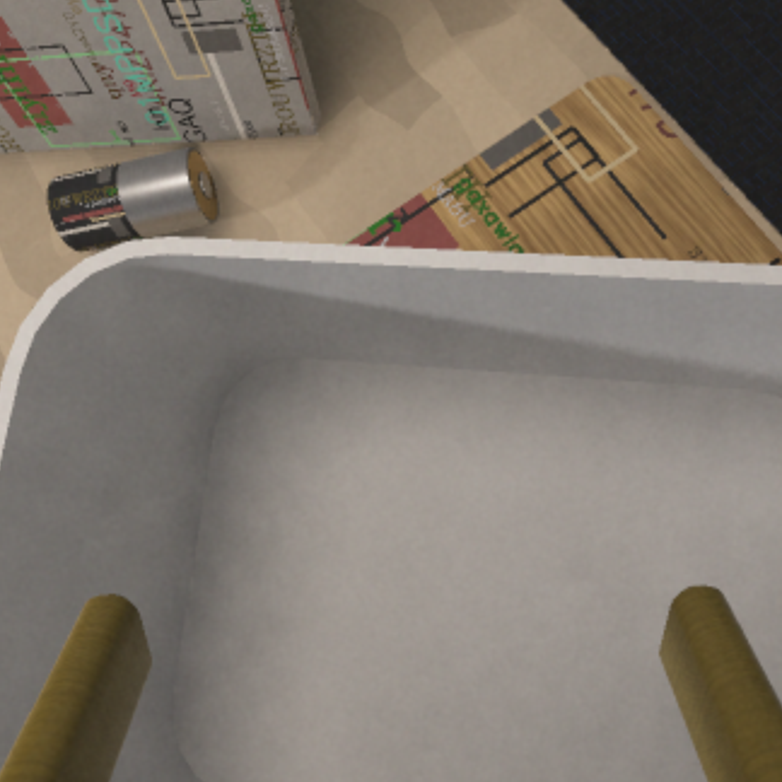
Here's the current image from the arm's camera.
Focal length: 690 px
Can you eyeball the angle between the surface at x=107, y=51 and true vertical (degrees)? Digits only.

18

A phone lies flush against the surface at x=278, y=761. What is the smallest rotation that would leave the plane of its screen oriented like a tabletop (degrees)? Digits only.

0

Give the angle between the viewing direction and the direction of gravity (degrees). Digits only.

13

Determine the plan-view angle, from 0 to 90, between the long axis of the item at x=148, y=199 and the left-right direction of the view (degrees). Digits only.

10

